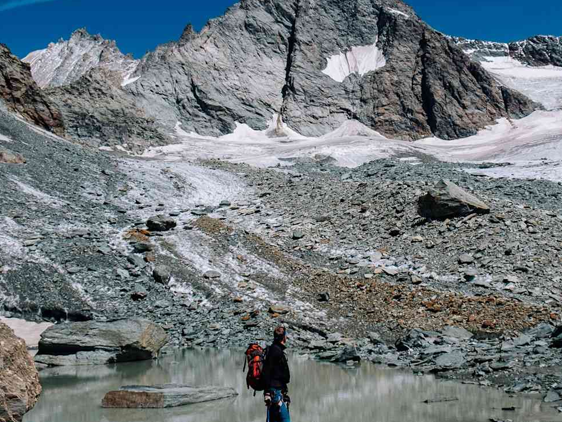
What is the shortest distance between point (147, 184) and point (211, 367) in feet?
82.6

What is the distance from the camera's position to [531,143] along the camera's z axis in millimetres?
75495

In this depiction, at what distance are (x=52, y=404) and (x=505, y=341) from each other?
11.0m

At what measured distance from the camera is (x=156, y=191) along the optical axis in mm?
37982

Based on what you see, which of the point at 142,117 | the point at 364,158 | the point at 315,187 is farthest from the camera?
the point at 142,117

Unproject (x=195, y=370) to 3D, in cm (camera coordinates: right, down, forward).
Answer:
(-207, 389, 1505)

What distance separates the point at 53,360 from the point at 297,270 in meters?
10.1

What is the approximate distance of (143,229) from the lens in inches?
1139

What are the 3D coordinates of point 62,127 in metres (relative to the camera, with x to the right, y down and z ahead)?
(-19.11, -7.34, 56.51)

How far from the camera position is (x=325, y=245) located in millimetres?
26754

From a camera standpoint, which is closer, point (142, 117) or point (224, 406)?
point (224, 406)

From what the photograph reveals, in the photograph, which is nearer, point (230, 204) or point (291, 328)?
point (291, 328)

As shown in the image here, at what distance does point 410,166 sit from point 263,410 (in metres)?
35.1

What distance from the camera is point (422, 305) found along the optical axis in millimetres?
19723

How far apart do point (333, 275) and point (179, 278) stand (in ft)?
19.2

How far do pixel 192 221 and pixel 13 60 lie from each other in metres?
34.8

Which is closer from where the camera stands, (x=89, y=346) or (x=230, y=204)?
(x=89, y=346)

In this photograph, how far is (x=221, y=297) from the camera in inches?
874

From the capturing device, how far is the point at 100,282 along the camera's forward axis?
22837 millimetres

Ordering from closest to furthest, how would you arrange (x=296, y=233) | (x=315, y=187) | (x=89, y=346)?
(x=89, y=346)
(x=296, y=233)
(x=315, y=187)

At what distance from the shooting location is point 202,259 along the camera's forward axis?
84.3 feet

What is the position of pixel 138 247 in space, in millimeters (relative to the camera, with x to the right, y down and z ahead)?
(-5836, 1518, 26007)

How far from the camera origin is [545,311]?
59.2 feet
